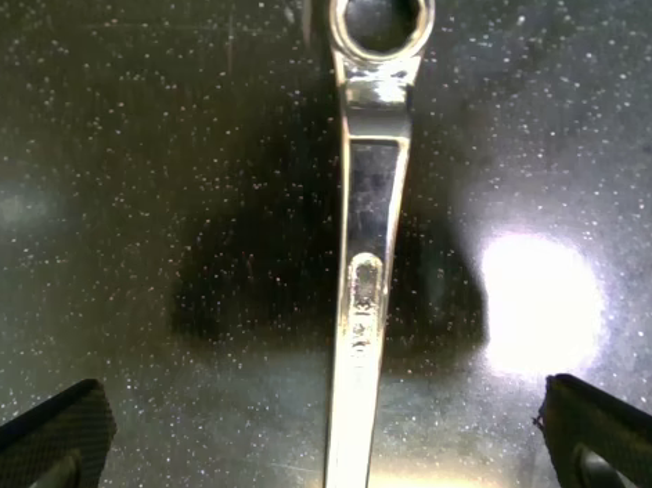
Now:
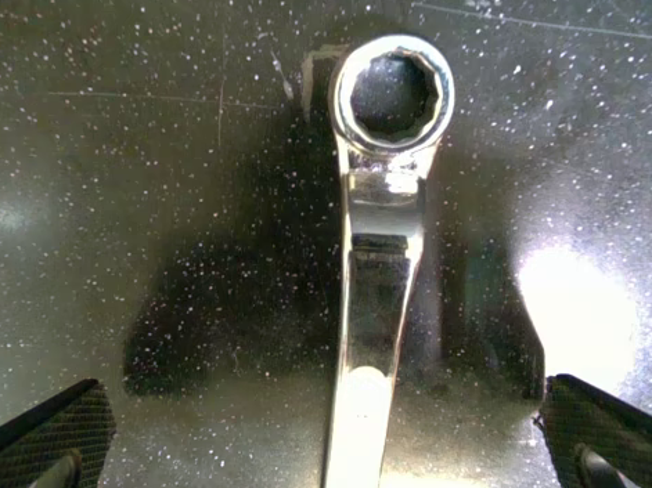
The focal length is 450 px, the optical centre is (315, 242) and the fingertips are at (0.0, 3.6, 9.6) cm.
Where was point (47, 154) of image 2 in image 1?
[78, 82]
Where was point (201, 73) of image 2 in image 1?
[212, 3]
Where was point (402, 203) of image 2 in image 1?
[392, 109]
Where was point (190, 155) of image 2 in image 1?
[204, 78]
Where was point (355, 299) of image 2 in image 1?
[354, 189]
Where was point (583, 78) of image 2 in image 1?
out of view
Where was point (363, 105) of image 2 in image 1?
[356, 27]
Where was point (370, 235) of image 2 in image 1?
[365, 138]
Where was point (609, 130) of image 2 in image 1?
[575, 42]
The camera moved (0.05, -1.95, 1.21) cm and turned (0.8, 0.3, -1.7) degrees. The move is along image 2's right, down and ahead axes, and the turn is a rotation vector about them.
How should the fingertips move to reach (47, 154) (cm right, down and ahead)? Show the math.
Match in image 1: (78, 82)
Lens distortion: small
Corrected for the turn = (78, 82) rotated by (-0.8, -0.3, 1.7) degrees = (81, 82)
Shift in y = 82 − 154 = -72 px
Pixels from centre = 82 − 242 = -160 px
Depth = (focal length × move down − pixels from centre × move ahead) / shift = (450 × (-1.95) − (-160) × 1.21) / (-72) = (-877.5 − (-193.6)) / (-72) = -683.9 / (-72) = 9.5 cm
Right of the camera = (x − centre x) × depth / focal length = (47 − 315) × 9.5 / 450 = -5.7 cm
Down from the camera = (y − centre y) × depth / focal length = (154 − 242) × 9.5 / 450 = -1.9 cm
Offset = (right, down, depth) − fingertips = (-5.7, -1.9, 9.5) − (0.0, 3.6, 9.6) = (-5.7, -5.5, -0.1) cm
Between the fingers? no
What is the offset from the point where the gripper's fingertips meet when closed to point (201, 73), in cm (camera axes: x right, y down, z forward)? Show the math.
Match in image 1: (212, 3)
Lens distortion: small
Corrected for the turn = (212, 3) rotated by (-0.8, -0.3, 1.7) degrees = (217, 8)
Shift in y = 8 − 73 = -65 px
Pixels from centre = 8 − 242 = -234 px
Depth = (focal length × move down − pixels from centre × move ahead) / shift = (450 × (-1.95) − (-234) × 1.21) / (-65) = (-877.5 − (-283.14)) / (-65) = -594.36 / (-65) = 9.1 cm
Right of the camera = (x − centre x) × depth / focal length = (201 − 315) × 9.1 / 450 = -2.3 cm
Down from the camera = (y − centre y) × depth / focal length = (73 − 242) × 9.1 / 450 = -3.4 cm
Offset = (right, down, depth) − fingertips = (-2.3, -3.4, 9.1) − (0.0, 3.6, 9.6) = (-2.3, -7.0, -0.5) cm
Between the fingers? no
